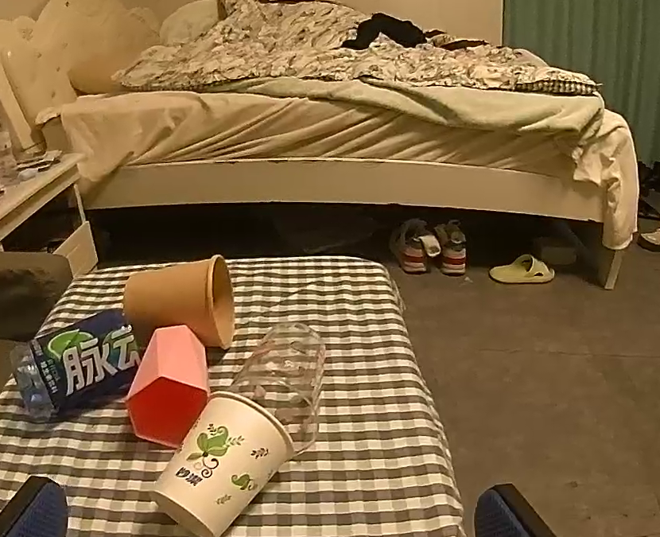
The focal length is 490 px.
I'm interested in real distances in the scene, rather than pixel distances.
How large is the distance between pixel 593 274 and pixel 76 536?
186.1 centimetres

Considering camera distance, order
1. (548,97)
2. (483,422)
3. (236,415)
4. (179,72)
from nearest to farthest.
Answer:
1. (236,415)
2. (483,422)
3. (548,97)
4. (179,72)

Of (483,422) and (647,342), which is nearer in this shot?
(483,422)

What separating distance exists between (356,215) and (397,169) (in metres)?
0.40

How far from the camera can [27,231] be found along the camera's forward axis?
121.1 cm

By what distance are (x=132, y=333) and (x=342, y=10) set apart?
1888mm

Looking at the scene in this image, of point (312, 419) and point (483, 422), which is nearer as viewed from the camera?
point (312, 419)

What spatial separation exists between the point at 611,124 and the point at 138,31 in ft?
7.28

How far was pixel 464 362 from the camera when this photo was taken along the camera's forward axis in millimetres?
1242

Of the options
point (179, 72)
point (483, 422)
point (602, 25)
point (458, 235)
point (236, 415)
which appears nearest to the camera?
point (236, 415)

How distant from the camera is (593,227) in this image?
1.66 m

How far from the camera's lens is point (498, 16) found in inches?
100.79

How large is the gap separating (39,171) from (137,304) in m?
1.04

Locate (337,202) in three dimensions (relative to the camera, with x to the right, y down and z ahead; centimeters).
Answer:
(2.5, -20.3, 149.8)

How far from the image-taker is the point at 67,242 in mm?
1326

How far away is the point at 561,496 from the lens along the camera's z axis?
34.25 inches

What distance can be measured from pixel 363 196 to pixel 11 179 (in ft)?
3.33

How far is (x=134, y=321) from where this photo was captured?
0.42m

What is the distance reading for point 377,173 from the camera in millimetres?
1453

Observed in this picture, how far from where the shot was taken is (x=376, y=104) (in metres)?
1.37

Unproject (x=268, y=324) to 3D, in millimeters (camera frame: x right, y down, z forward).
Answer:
(-63, 57, 496)

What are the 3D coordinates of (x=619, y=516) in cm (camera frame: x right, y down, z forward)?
(63.5, 48.8, 81.0)

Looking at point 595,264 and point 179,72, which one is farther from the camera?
point 595,264
